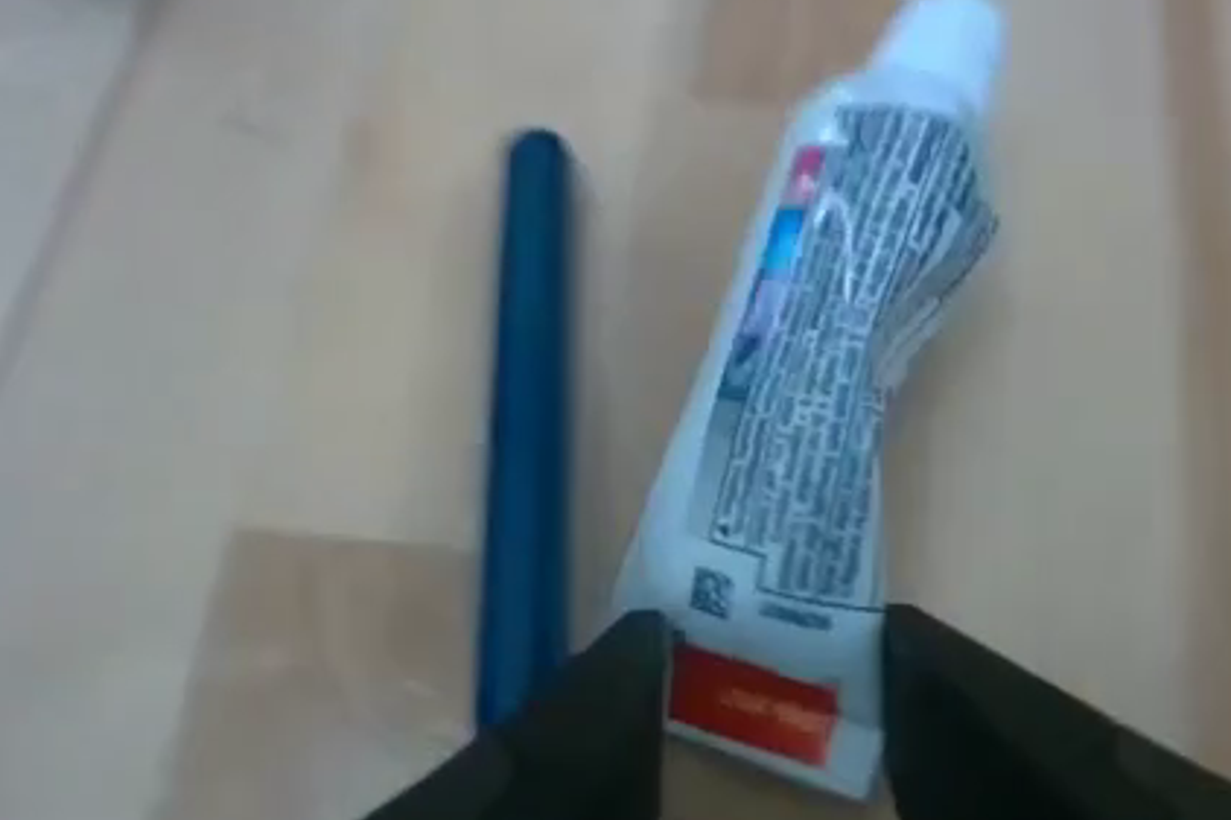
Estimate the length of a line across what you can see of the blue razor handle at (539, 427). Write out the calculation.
Physical size ≈ 1.0 cm
Edge pixels: (488, 426), (569, 429)
Size in pixels = √((569 - 488)² + (429 - 426)²) = 81 px
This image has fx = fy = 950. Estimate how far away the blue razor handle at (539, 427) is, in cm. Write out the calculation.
Depth = focal length · physical size / size in pixels = 950 · 1.0 / 81 = 11.7 cm
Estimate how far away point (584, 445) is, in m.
0.130
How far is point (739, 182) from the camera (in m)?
0.145
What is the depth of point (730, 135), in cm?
14.9
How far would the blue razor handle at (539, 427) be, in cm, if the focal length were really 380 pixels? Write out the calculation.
Depth = focal length · physical size / size in pixels = 380 · 1.0 / 81 = 4.7 cm
